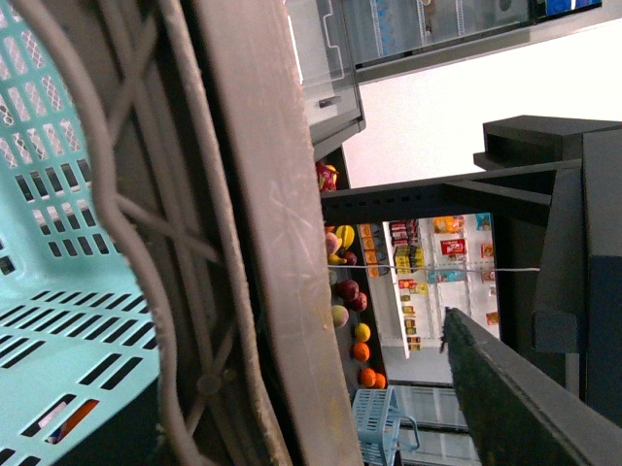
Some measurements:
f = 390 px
Query: How far is the turquoise basket at (59, 244) from the end of the gripper fingers?
Result: ~28.8 cm
